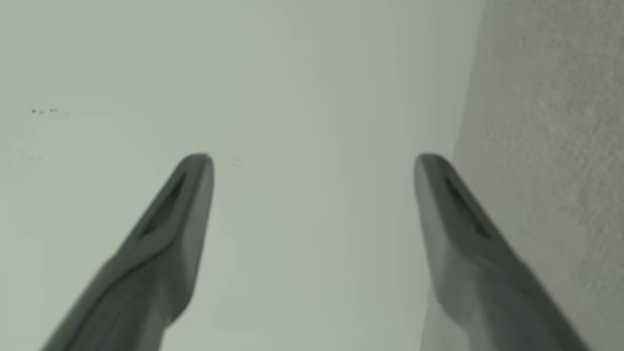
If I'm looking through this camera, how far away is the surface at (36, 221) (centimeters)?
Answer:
roughly 80.5 cm
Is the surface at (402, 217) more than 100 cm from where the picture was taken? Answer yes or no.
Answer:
no
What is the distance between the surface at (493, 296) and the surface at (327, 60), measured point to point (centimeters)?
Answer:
roughly 58.2 cm
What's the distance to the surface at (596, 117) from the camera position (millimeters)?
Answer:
roughly 225 mm
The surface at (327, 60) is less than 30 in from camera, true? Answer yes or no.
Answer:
yes
